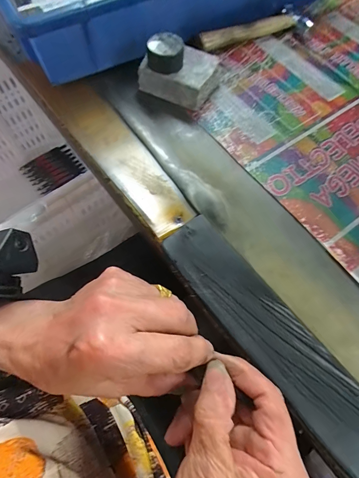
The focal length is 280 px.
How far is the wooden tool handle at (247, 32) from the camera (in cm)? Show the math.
Edges: (201, 43), (296, 21)
Real size ≈ 12.4 cm
Size in pixels = √((296 − 201)² + (43 − 21)²) = 98 px
Distance = focal length × real size ÷ size in pixels = 280 × 12.4 ÷ 98 = 35.4 cm
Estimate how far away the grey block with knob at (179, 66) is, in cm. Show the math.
Edges: (144, 56), (218, 85)
Real size ≈ 8.6 cm
Size in pixels = √((218 − 144)² + (85 − 56)²) = 79 px
Distance = focal length × real size ÷ size in pixels = 280 × 8.6 ÷ 79 = 30.5 cm
